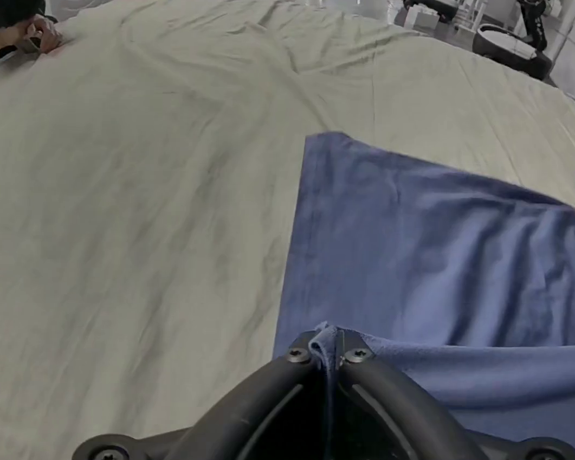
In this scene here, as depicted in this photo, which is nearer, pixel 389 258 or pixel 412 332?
pixel 412 332

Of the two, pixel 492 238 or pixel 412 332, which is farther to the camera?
pixel 492 238

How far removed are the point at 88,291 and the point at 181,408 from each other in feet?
0.37

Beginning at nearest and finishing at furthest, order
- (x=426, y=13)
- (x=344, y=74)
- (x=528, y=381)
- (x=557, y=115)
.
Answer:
(x=528, y=381)
(x=344, y=74)
(x=557, y=115)
(x=426, y=13)

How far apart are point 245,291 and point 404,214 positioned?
160mm

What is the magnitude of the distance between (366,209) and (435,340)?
0.13 metres

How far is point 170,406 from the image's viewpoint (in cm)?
17.2

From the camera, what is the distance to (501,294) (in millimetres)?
233

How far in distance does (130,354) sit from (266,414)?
0.531 ft

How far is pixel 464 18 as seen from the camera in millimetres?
2939

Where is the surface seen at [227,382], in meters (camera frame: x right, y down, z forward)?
(-0.041, 0.099, 0.185)

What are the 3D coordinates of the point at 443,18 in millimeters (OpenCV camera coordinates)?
(1756, -2460, 2689)

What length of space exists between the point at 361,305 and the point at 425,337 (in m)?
0.06

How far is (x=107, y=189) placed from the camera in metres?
0.27

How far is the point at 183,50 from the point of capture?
0.46m

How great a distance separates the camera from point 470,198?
29.2 centimetres

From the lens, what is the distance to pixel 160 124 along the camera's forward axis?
330mm

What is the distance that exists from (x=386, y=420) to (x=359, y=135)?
0.33 meters

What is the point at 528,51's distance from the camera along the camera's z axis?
166.4 centimetres

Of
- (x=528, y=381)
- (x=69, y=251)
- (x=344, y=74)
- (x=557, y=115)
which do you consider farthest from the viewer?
(x=557, y=115)

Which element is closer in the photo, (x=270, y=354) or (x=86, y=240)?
(x=270, y=354)

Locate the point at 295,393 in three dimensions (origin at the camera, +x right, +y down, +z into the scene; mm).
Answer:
(1, 45, 79)

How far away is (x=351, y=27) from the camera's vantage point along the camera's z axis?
0.63m
